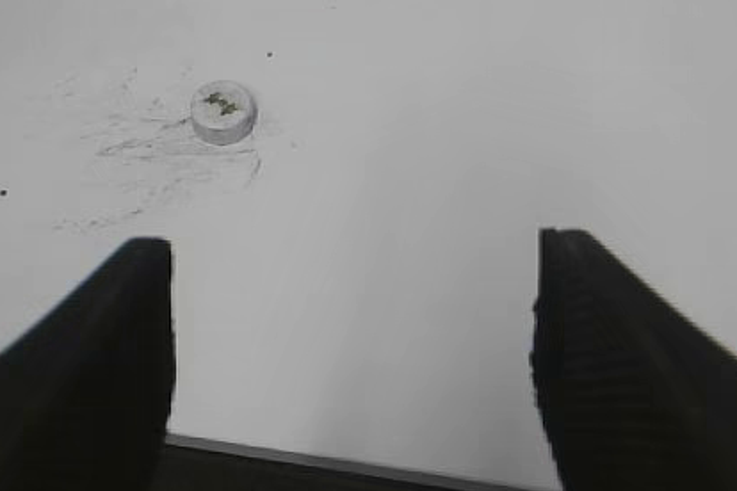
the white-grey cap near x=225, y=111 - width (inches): 1.2
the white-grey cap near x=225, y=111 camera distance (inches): 15.9
